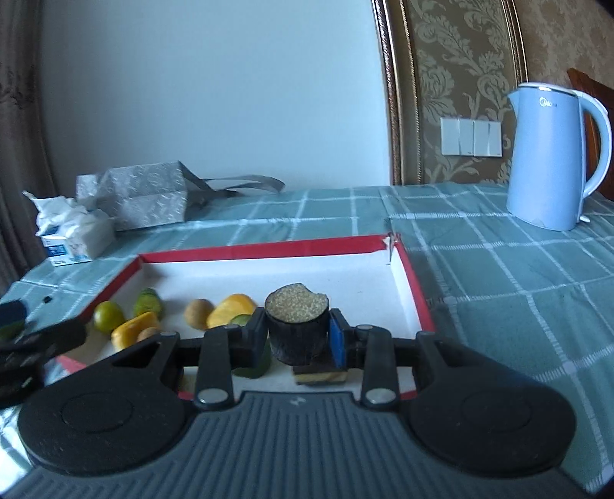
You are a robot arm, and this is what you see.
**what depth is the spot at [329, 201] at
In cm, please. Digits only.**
52.7

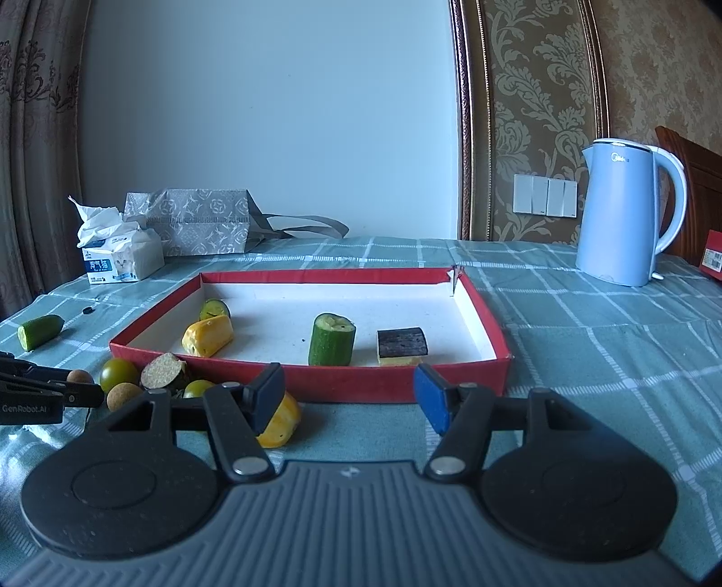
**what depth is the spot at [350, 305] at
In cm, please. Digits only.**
36.9

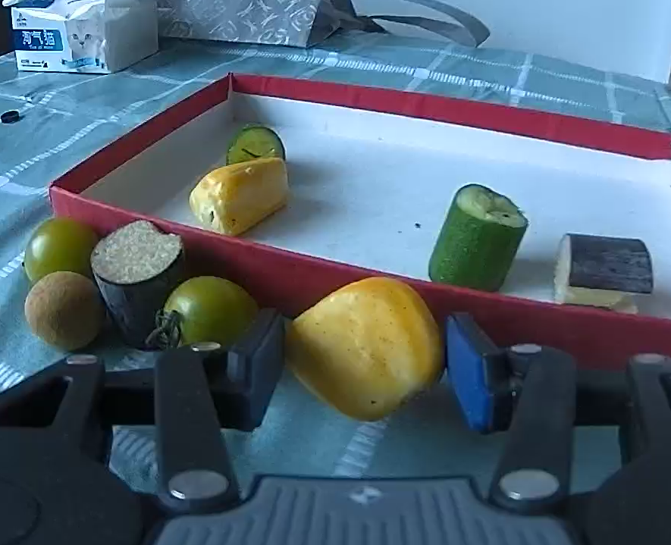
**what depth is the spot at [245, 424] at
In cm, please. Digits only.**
10.0

